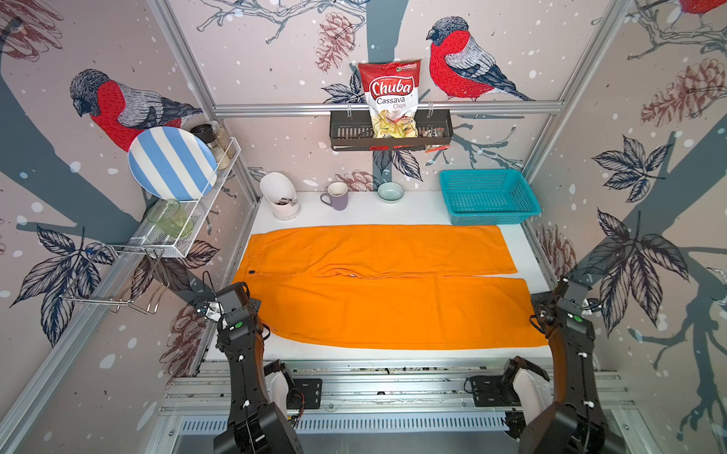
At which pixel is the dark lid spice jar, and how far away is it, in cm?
(205, 131), 80.5 cm
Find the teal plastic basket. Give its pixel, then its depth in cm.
(482, 196), 123.6 cm
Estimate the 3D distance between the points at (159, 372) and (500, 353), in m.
0.959
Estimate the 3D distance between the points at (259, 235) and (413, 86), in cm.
78.5
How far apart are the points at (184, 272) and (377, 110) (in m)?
0.772
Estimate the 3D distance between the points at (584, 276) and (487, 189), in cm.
50.3
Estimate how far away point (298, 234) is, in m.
1.094
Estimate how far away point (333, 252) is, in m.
1.034
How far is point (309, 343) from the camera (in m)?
0.831
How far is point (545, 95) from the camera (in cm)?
93.6
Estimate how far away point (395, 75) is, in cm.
80.1
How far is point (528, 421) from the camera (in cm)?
51.0
